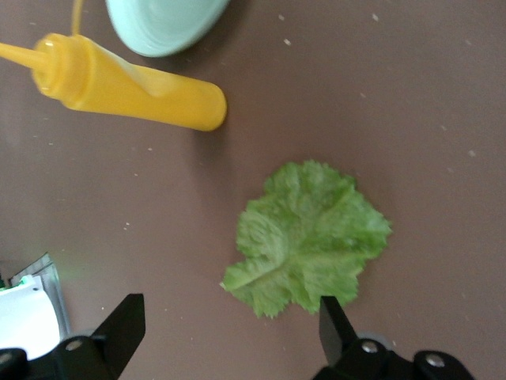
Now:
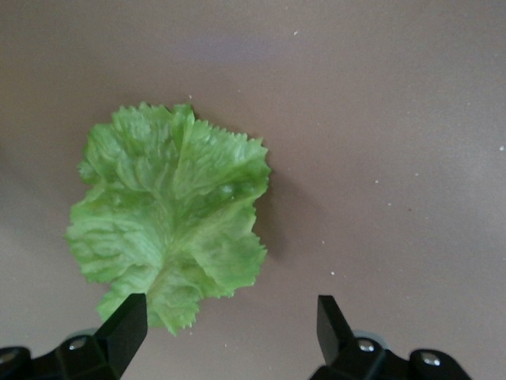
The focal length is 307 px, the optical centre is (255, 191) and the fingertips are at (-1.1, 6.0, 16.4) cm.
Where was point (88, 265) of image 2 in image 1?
[242, 240]
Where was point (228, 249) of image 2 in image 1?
[332, 279]
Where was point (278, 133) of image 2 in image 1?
[404, 224]
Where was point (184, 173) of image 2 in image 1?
[331, 218]
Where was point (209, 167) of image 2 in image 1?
[348, 222]
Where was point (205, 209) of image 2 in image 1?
[328, 246]
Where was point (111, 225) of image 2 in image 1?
[266, 223]
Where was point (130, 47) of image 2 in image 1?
[337, 129]
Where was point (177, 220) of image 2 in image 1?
[305, 243]
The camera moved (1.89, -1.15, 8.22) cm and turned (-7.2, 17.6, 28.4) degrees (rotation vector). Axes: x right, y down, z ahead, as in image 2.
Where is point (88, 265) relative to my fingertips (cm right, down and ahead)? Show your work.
In image 1: (242, 240)
Lens distortion: small
Corrected for the turn = (242, 240) rotated by (7.2, -17.6, -28.4) degrees = (165, 228)
Disparity in x = 165 - 88 = 77 px
Pixels from centre = 165 - 255 = -90 px
Depth = (focal length × move right - pixels from centre × move ahead) / disparity = (307 × 1.89 - (-90) × 8.22) / 77 = (580.23 - (-739.8)) / 77 = 1320.03 / 77 = 17.1 cm
Right of the camera = (x - centre x) × depth / focal length = (88 - 255) × 17.1 / 307 = -9.3 cm
Down from the camera = (y - centre y) × depth / focal length = (265 - 191) × 17.1 / 307 = 4.1 cm
From the fingertips = (right, down, depth) - fingertips = (-9.3, 4.1, 17.1) - (-1.1, 6.0, 16.4) = (-8.2, -1.9, 0.7) cm
If I closed now, would that point be between the fingertips? no
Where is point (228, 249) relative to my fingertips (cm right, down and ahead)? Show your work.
In image 1: (332, 279)
Lens distortion: small
Corrected for the turn = (332, 279) rotated by (7.2, -17.6, -28.4) degrees = (260, 215)
Disparity in y = 215 - 249 = -34 px
Pixels from centre = 215 - 191 = 24 px
Depth = (focal length × move down - pixels from centre × move ahead) / disparity = (307 × (-1.15) - 24 × 8.22) / (-34) = (-353.05 - 197.28) / (-34) = -550.33 / (-34) = 16.2 cm
Right of the camera = (x - centre x) × depth / focal length = (228 - 255) × 16.2 / 307 = -1.4 cm
Down from the camera = (y - centre y) × depth / focal length = (249 - 191) × 16.2 / 307 = 3.1 cm
From the fingertips = (right, down, depth) - fingertips = (-1.4, 3.1, 16.2) - (-1.1, 6.0, 16.4) = (-0.3, -2.9, -0.2) cm
If I closed now, would that point be between the fingertips? no
